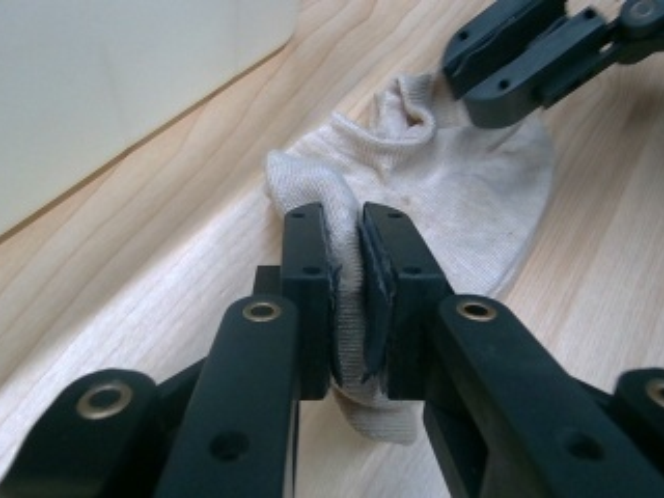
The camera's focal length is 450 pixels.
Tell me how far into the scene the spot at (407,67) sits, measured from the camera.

Around 219 mm

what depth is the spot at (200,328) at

Around 137 mm

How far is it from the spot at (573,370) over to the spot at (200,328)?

Around 121 mm

